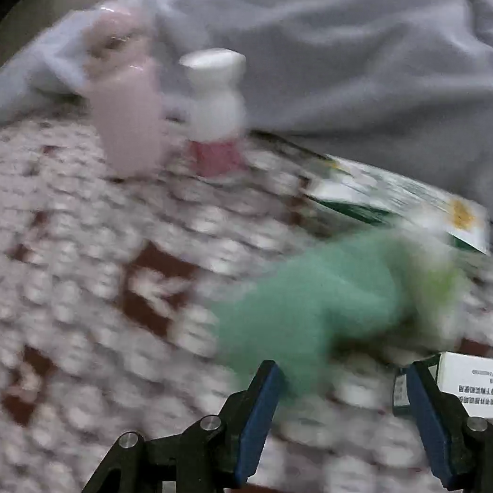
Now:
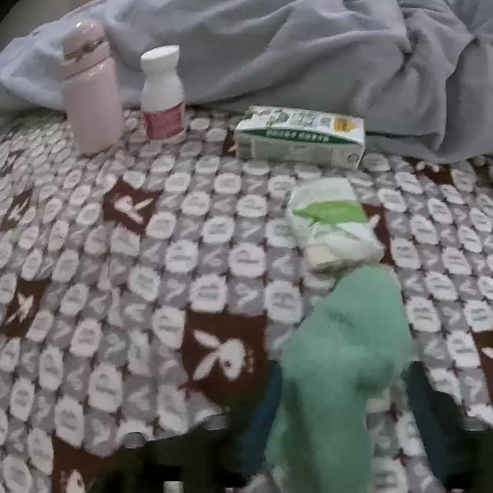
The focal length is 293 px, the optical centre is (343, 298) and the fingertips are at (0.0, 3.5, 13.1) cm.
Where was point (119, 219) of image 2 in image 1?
[139, 307]
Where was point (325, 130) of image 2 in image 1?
[438, 223]
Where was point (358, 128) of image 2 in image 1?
[481, 227]
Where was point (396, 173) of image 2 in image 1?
out of view
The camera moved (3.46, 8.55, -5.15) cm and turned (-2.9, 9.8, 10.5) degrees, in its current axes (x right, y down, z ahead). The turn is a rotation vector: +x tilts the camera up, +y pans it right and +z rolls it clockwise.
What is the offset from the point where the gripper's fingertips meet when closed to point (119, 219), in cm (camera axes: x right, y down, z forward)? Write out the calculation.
Same point in image 1: (139, 307)
Lens distortion: too large to triangulate
Depth by eye ≈ 17.0 cm
Right of the camera ≈ -17.3 cm
Down from the camera ≈ -6.1 cm
Offset = (right, down, depth) - fingertips = (-17.3, -6.1, 17.0) - (0.0, 3.5, 13.1) = (-17.3, -9.6, 3.9) cm
Is that point where the fingertips would close? no
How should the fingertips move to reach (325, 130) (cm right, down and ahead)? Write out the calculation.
Same point in image 1: (438, 223)
Lens distortion: too large to triangulate
Depth by eye ≈ 22.8 cm
Right of the camera ≈ -1.6 cm
Down from the camera ≈ -14.8 cm
Offset = (right, down, depth) - fingertips = (-1.6, -14.8, 22.8) - (0.0, 3.5, 13.1) = (-1.6, -18.3, 9.7) cm
Is that point where the fingertips would close? no
